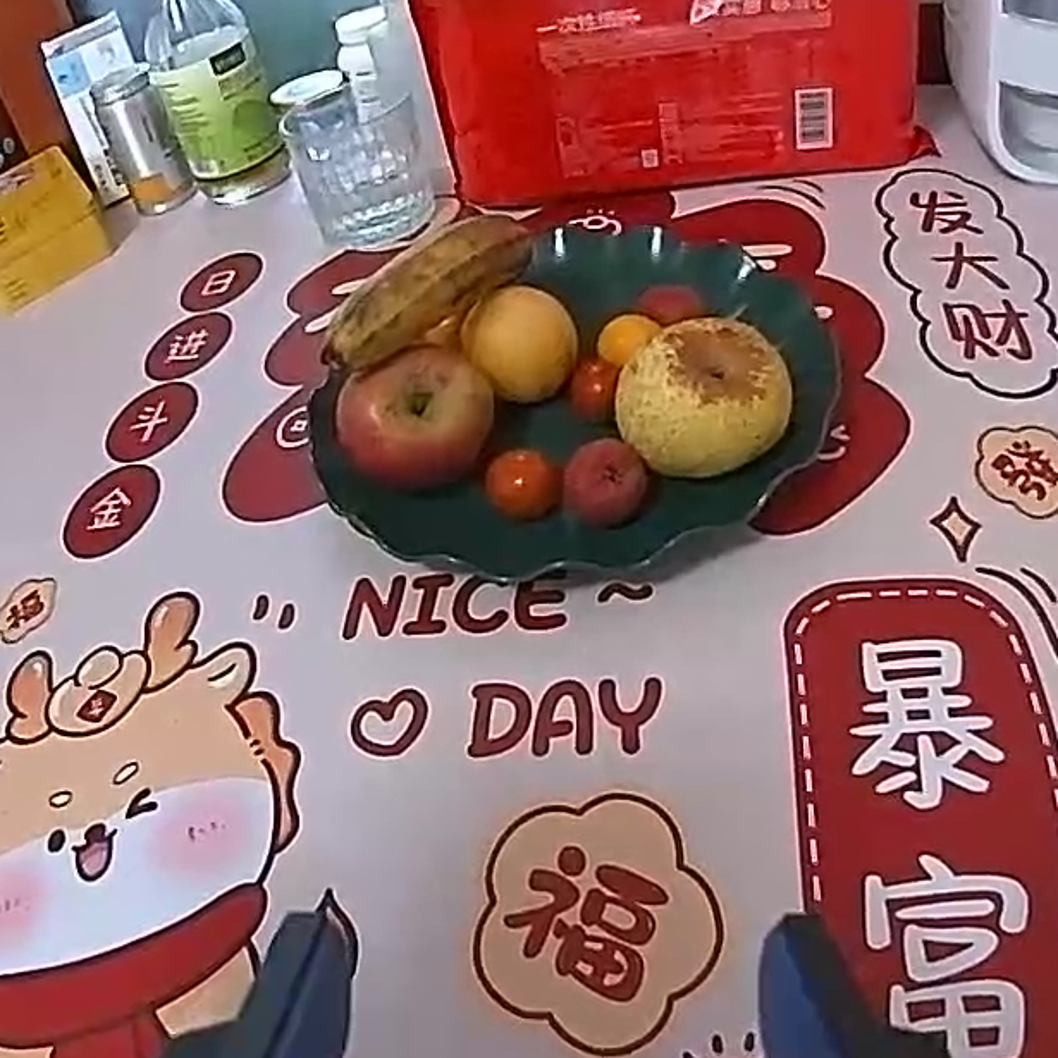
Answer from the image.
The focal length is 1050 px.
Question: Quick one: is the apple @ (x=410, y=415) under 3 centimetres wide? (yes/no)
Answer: No.

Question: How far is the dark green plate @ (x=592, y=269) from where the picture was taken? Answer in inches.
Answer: 20.5 inches.

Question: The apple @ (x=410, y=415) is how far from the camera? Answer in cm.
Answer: 42.3 centimetres.

